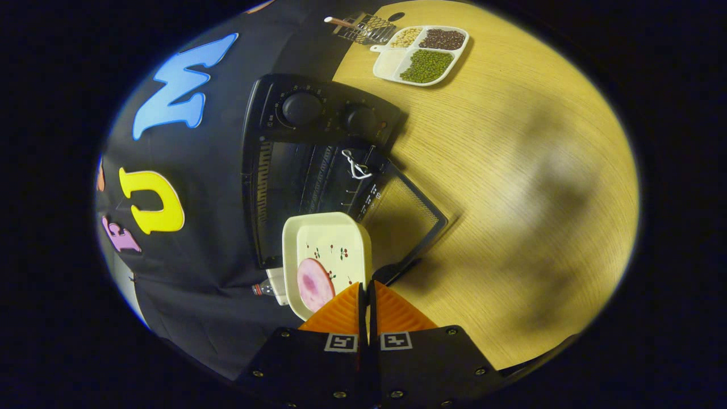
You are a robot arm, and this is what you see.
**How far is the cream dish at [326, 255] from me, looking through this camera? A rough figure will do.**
around 19 cm

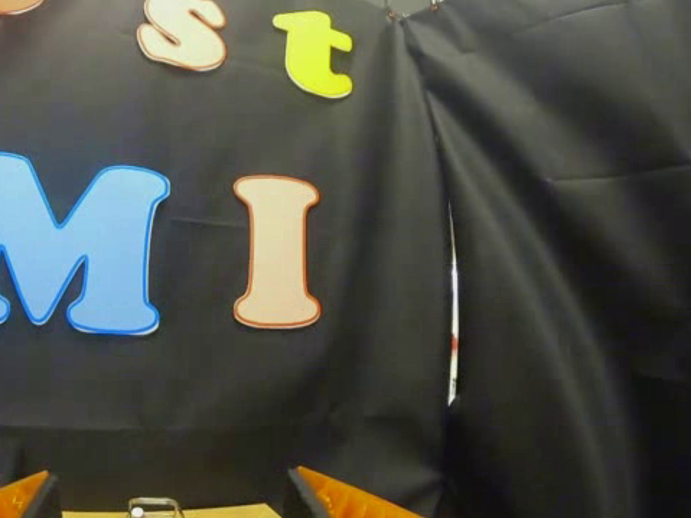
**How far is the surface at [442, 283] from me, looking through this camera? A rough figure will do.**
around 100 cm

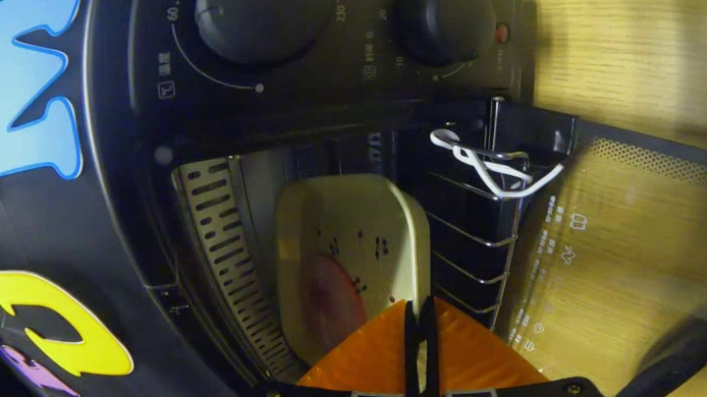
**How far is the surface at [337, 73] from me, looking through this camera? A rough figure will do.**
around 9 cm

